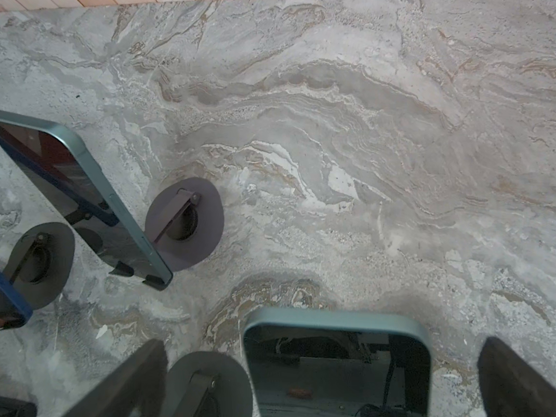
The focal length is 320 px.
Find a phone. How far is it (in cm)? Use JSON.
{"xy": [46, 150], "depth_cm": 18.2}
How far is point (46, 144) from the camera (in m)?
0.177
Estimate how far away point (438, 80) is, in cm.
31.1
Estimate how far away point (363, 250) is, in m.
0.272
